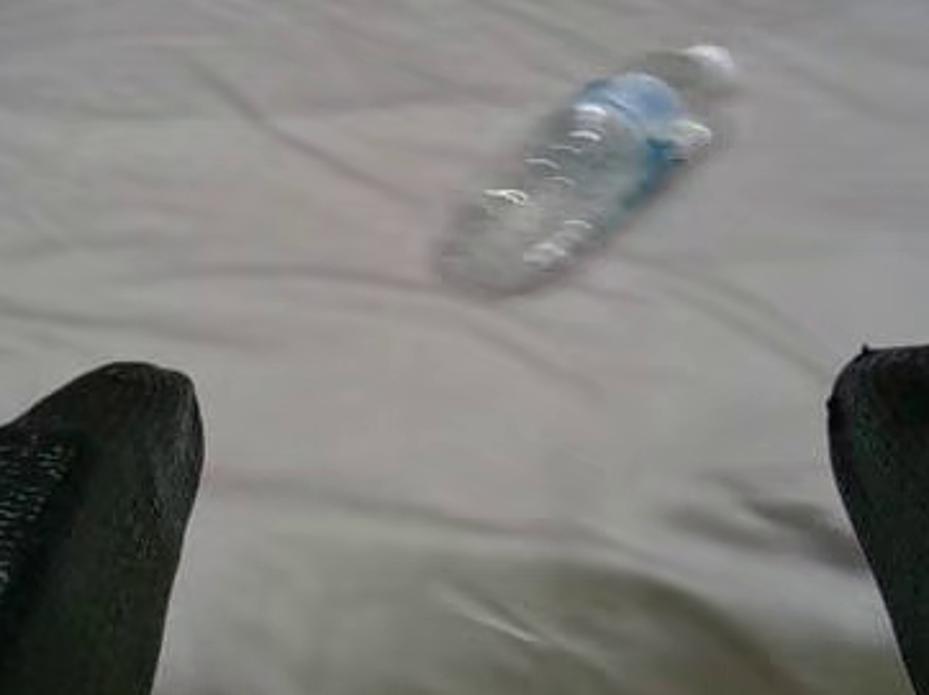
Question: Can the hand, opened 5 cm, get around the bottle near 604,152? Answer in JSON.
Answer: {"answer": false}

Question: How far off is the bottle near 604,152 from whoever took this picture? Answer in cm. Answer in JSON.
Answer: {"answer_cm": 48.3}

